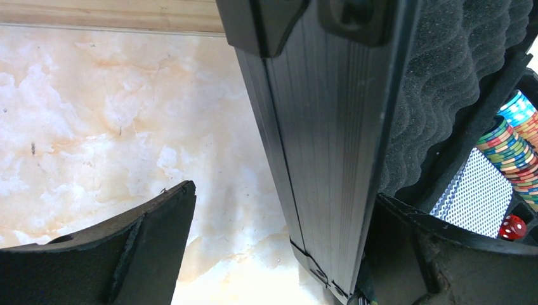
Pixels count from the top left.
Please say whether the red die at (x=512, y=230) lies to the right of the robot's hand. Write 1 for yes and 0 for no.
1
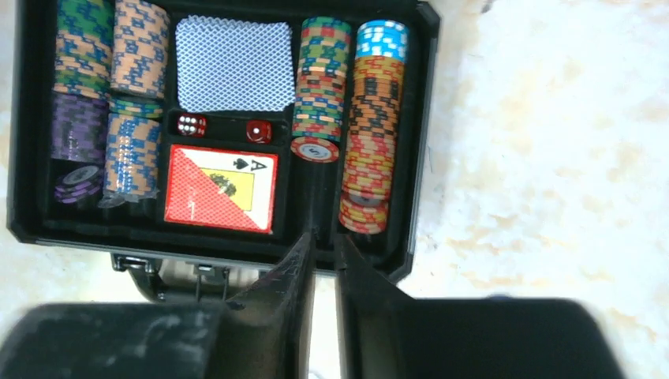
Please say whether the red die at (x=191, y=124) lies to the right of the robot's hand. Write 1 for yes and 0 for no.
0
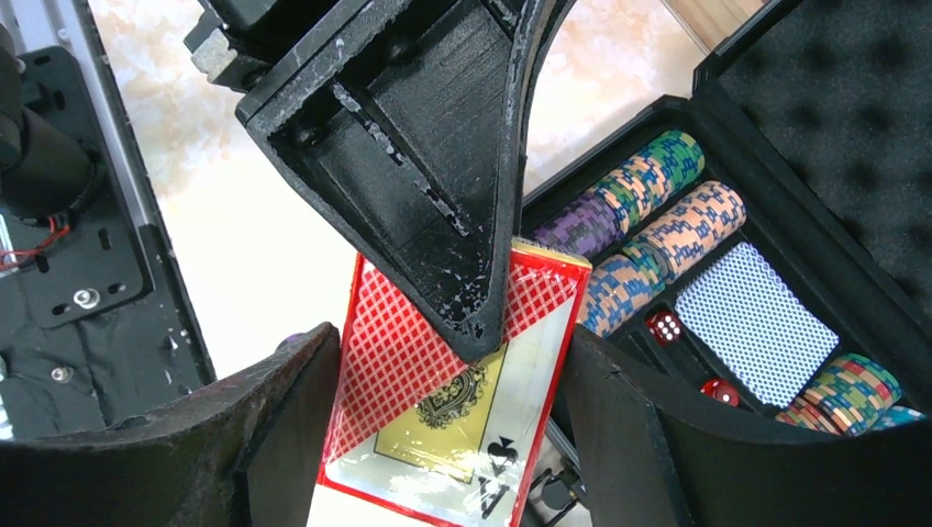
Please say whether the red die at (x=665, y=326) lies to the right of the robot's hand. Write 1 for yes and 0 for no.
1
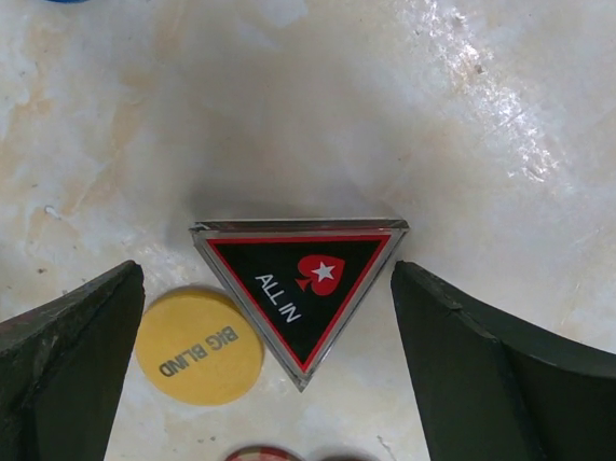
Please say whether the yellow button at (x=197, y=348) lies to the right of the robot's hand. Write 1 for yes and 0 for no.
0
